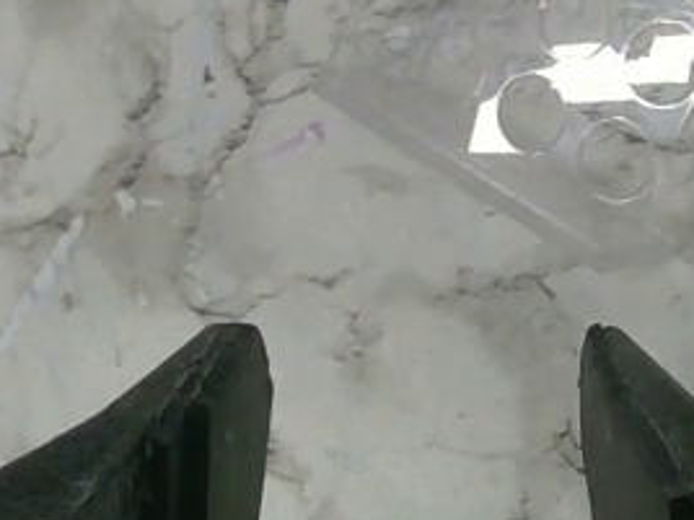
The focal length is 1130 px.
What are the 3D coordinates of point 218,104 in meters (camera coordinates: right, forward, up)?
(-0.033, 0.298, 0.041)

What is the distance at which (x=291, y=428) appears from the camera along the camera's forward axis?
0.290 metres

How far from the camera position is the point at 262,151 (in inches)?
11.41

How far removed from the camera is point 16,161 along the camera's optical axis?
1.147 feet

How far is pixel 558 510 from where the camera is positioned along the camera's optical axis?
0.245 meters

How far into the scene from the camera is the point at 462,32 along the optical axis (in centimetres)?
25.1

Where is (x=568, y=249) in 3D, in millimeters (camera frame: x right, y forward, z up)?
(48, 239, 2)

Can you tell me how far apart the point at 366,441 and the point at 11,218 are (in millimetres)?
142

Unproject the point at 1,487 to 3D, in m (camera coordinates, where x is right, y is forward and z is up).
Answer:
(-0.028, 0.096, -0.019)

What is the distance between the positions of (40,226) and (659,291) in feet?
0.640

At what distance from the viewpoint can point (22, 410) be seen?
0.355 metres

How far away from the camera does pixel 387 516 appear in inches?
10.78

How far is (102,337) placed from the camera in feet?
1.086

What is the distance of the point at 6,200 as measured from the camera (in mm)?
353

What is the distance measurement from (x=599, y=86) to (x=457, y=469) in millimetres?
94

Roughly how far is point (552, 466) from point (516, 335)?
30mm

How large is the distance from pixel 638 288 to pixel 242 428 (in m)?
0.120
